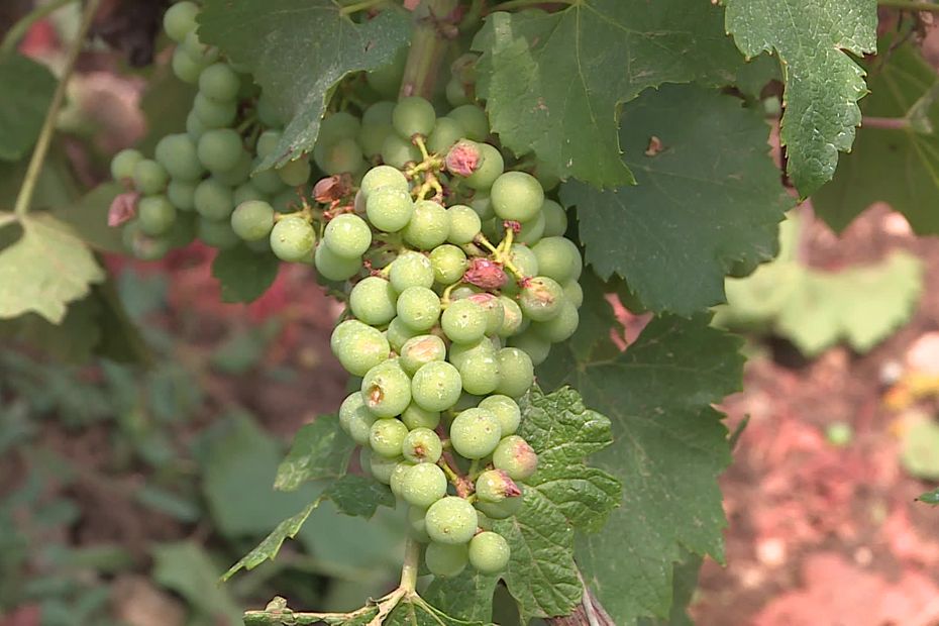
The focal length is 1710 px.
1. Check whether the width of the vine leaf at (685, 198) is under 31 mm.
No.
